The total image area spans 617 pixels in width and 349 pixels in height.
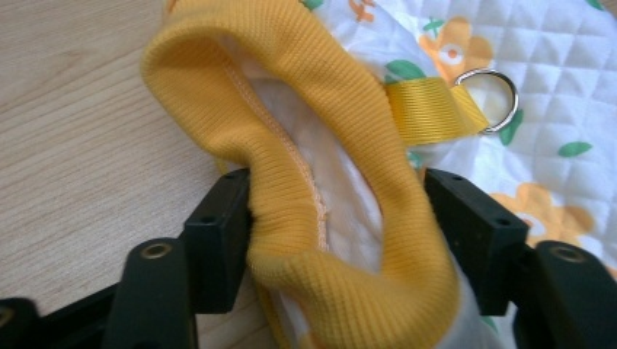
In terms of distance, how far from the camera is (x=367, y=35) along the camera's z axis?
0.295ft

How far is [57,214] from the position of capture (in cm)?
10.5

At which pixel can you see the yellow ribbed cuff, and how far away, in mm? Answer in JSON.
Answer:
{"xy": [320, 181], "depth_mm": 82}

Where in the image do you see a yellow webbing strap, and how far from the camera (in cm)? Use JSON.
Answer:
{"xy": [425, 111], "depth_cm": 8.8}

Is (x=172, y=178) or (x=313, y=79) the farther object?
(x=172, y=178)

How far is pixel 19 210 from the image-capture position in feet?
0.345

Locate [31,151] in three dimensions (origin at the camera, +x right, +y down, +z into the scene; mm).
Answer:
(-100, -8, 113)

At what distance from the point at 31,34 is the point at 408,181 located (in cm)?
16.6

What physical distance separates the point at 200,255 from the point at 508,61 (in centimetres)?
11.4

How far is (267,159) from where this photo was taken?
0.081 m

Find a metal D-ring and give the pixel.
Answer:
(495, 93)

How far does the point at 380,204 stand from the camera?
7.7cm

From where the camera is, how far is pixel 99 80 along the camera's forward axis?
127 mm

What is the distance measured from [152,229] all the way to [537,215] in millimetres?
126

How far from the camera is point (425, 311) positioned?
6.2 centimetres

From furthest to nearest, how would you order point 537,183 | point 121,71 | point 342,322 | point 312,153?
1. point 121,71
2. point 537,183
3. point 312,153
4. point 342,322

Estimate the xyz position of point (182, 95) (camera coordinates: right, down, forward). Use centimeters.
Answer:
(-3.3, -2.1, 8.2)

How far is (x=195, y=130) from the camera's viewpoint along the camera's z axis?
8.3 centimetres

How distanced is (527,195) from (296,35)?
90mm

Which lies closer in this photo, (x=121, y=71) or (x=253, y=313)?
(x=253, y=313)
